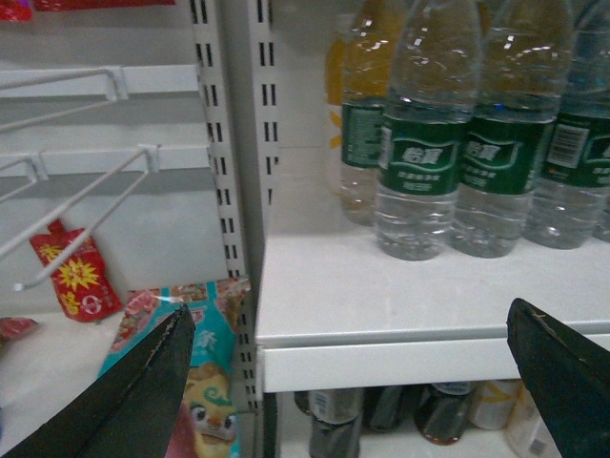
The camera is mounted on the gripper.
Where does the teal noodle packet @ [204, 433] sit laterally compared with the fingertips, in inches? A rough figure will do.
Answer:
That's 5 in left.
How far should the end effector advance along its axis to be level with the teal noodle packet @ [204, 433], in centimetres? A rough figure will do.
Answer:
Around 17 cm forward.
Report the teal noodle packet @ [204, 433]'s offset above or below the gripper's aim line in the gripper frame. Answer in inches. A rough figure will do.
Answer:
It's 12 in down.
